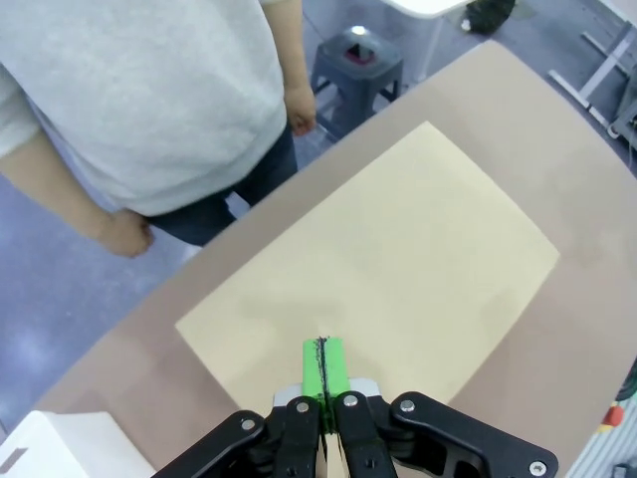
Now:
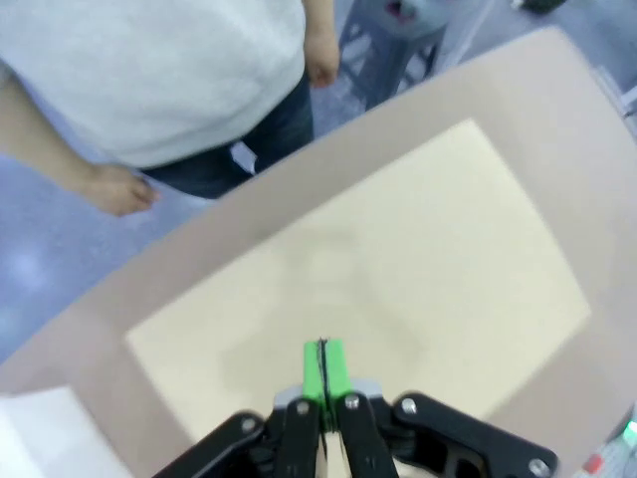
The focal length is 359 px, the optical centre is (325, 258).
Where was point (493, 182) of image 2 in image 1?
[453, 165]
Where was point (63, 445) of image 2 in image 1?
[111, 455]
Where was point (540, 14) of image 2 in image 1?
[487, 33]
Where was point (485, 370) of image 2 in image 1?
[480, 310]
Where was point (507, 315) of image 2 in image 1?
[487, 263]
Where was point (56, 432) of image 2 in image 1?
[104, 444]
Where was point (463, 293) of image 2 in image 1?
[446, 250]
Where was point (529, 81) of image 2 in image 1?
[475, 90]
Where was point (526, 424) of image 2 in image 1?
[536, 378]
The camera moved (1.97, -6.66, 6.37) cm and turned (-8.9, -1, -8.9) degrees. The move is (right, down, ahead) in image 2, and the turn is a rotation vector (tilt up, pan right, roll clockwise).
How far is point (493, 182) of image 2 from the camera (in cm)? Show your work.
Match in image 1: (453, 165)
Lens distortion: too large to triangulate
Depth by eye ≈ 27.2 cm
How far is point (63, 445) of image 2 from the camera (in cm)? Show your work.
Match in image 1: (111, 455)
Lens distortion: too large to triangulate
Depth by eye ≈ 26.1 cm
